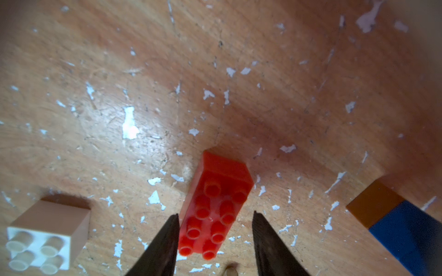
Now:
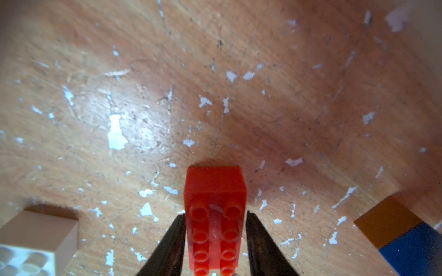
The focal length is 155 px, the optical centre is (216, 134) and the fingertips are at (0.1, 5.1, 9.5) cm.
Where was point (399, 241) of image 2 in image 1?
[386, 218]
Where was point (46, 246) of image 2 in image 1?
[63, 231]
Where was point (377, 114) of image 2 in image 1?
[358, 103]
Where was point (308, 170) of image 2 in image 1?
[301, 156]
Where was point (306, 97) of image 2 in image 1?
[296, 89]
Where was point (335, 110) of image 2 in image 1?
[321, 100]
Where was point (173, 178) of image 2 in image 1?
[180, 166]
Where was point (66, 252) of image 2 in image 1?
[78, 242]
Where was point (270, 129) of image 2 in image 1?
[266, 119]
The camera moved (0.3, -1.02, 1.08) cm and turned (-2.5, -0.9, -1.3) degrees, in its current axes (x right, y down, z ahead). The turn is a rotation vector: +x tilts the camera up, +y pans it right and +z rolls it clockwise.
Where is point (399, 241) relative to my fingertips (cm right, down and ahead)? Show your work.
Same point in image 1: (386, 218)
Lens distortion: small
Corrected for the turn = (386, 218) rotated by (2.5, 0.9, 1.3) degrees = (386, 215)
Parallax in y = 215 - 241 = -26 px
Pixels from centre = 215 - 134 = 81 px
Depth = (focal length × move down - pixels from centre × move ahead) / parallax = (155 × (-1.02) - 81 × 1.08) / (-26) = (-158.1 - 87.48) / (-26) = -245.58 / (-26) = 9.4 cm
Right of the camera ≈ 11.1 cm
Down from the camera ≈ 6.1 cm
From the fingertips = (right, down, depth) - fingertips = (11.1, 6.1, 9.4) - (0.1, 5.1, 9.5) = (11.0, 1.0, -0.1) cm
Between the fingers? no
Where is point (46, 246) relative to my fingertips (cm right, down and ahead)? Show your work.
Same point in image 1: (63, 231)
Lens distortion: small
Corrected for the turn = (63, 231) rotated by (2.5, 0.9, 1.3) degrees = (69, 217)
Parallax in y = 217 - 246 = -29 px
Pixels from centre = 217 - 134 = 83 px
Depth = (focal length × move down - pixels from centre × move ahead) / parallax = (155 × (-1.02) - 83 × 1.08) / (-29) = (-158.1 - 89.64) / (-29) = -247.74 / (-29) = 8.5 cm
Right of the camera ≈ -9.3 cm
Down from the camera ≈ 5.8 cm
From the fingertips = (right, down, depth) - fingertips = (-9.3, 5.8, 8.5) - (0.1, 5.1, 9.5) = (-9.4, 0.7, -1.0) cm
Between the fingers? no
